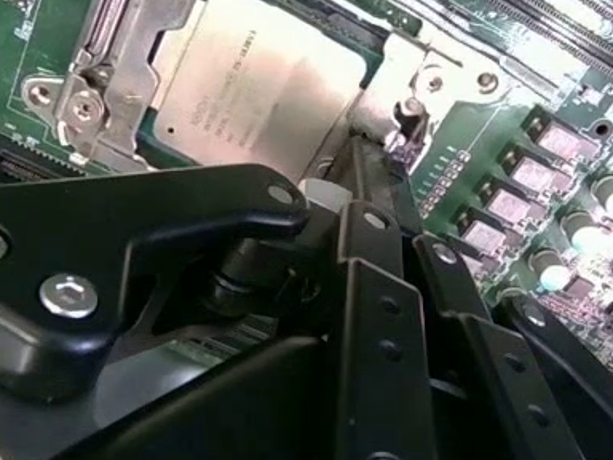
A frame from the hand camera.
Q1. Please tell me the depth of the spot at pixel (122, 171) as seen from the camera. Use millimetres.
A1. 165 mm

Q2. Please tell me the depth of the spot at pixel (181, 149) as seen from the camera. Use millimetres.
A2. 154 mm

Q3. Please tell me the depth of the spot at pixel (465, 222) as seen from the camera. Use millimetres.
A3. 165 mm

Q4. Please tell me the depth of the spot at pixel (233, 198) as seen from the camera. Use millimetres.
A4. 105 mm

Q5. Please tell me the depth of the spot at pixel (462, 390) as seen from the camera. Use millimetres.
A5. 92 mm

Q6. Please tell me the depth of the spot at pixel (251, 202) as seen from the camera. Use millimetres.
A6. 106 mm

